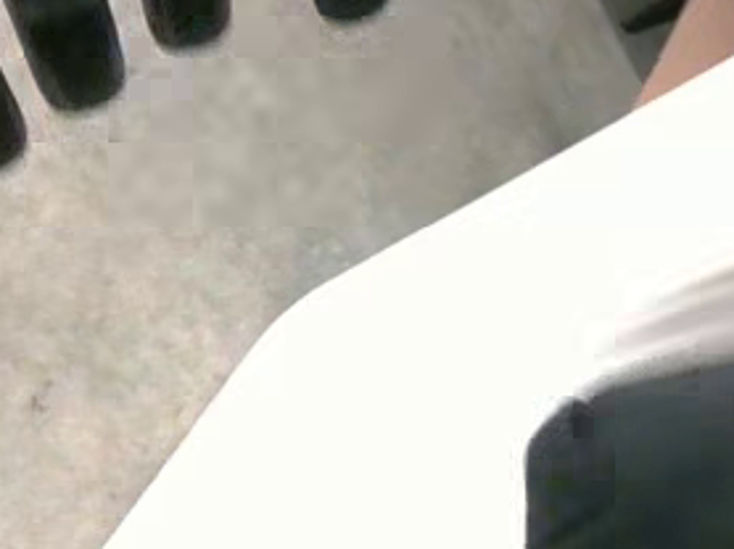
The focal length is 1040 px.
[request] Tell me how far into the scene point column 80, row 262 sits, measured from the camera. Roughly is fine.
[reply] 83 cm.
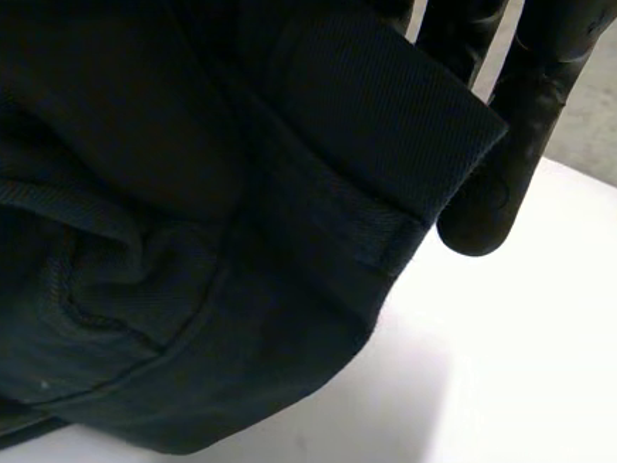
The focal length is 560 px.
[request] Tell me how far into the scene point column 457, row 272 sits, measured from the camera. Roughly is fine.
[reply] 32 cm.
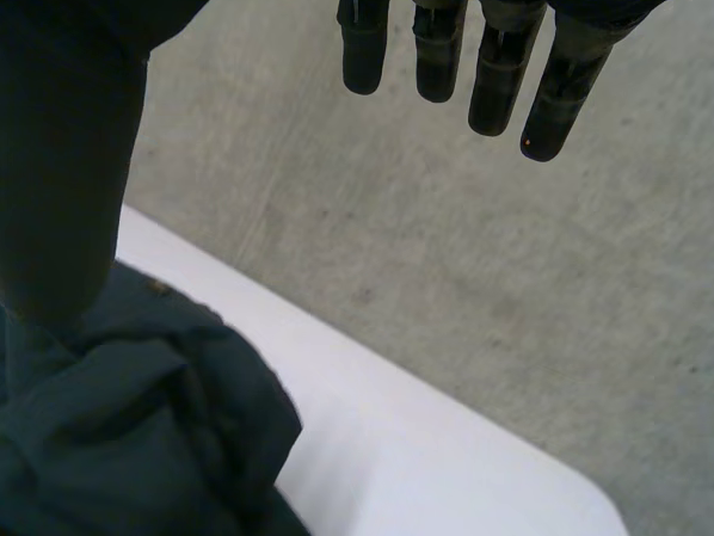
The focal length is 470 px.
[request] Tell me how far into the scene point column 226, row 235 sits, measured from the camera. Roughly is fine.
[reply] 75 cm.
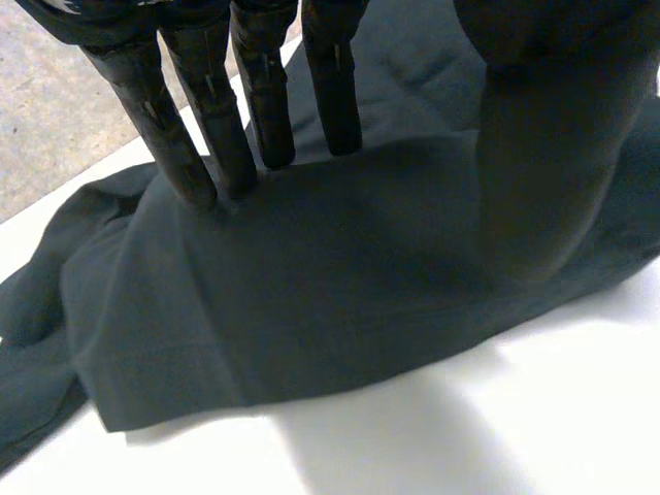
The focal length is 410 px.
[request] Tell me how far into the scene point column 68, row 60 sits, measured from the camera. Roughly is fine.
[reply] 61 cm.
